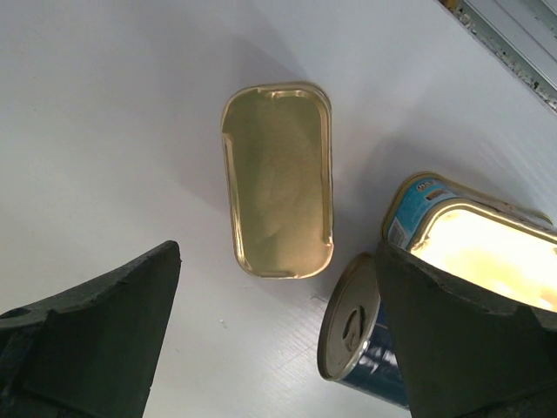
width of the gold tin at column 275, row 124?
Somewhere near 5 cm.
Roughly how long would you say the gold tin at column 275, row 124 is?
Approximately 9 cm.
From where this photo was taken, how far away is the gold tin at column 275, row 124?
Around 15 cm.
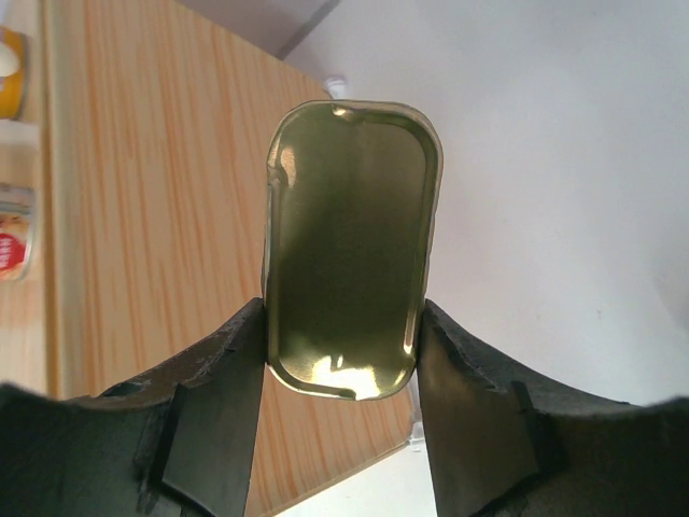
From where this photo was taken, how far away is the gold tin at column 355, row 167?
Around 12 cm.
